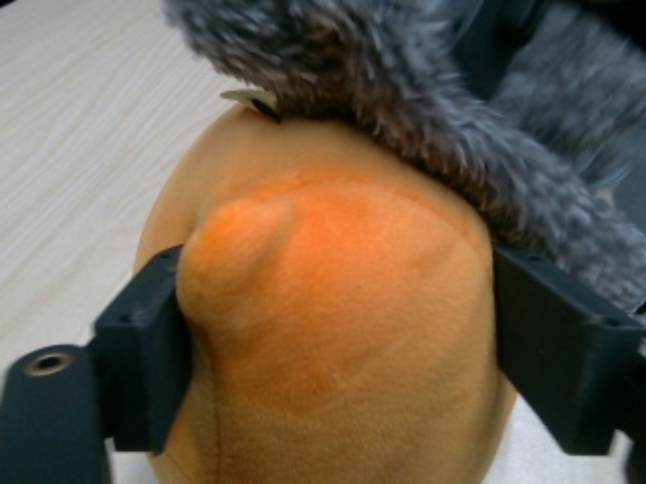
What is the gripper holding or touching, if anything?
The gripper's jaws are on either side of a soft orange plush object, and appear to be touching it.
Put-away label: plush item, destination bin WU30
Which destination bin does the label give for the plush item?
The label gives bin WU30.
Between the surface at (505,378) and the surface at (576,388), which is further from where the shot was taken?
surface at (505,378)
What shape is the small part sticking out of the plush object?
It is a rounded nub.
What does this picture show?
A close-up of an orange plush object between two dark gripper jaws, with grey fluffy material behind it and a pale surface below.
I need to know: is the surface at (55,43) nearer the camera than the orange plush toy at pixel (332,263) is? (Y/N)
N
Camera distance of the surface at (162,97)? Measure in cm. Digits only.
32.8
